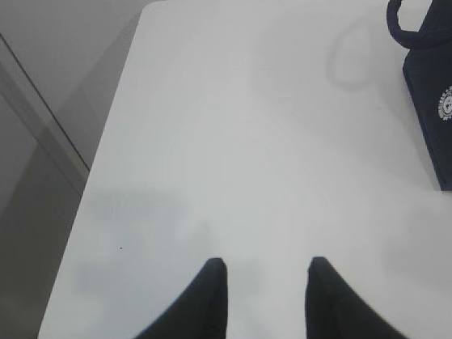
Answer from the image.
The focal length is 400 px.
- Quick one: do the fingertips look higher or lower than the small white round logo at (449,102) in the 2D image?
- The fingertips are lower in the 2D image.
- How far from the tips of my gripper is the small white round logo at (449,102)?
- My estimate: 12.0 in.
